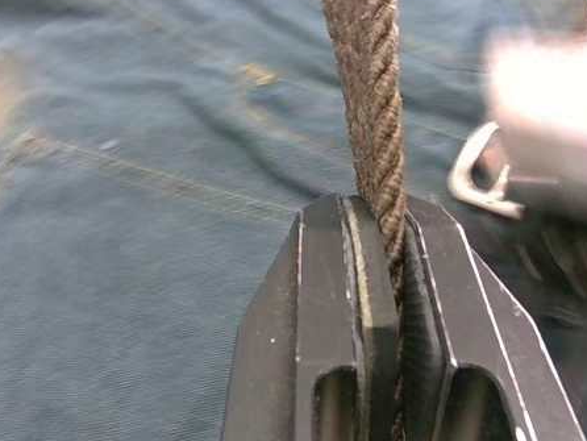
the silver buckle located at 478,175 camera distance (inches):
10.1
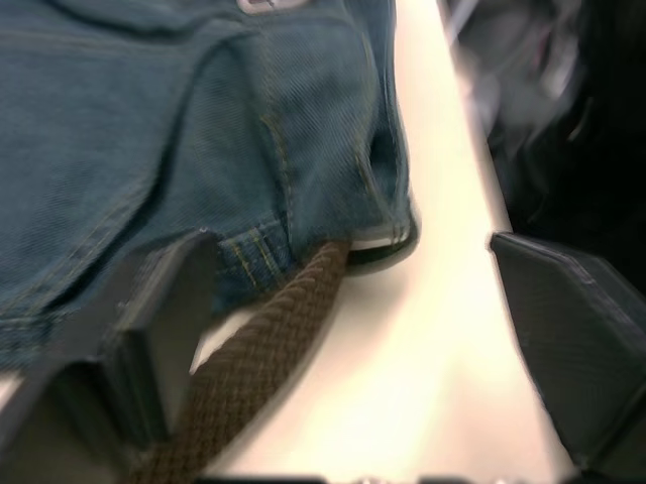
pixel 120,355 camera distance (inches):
2.1
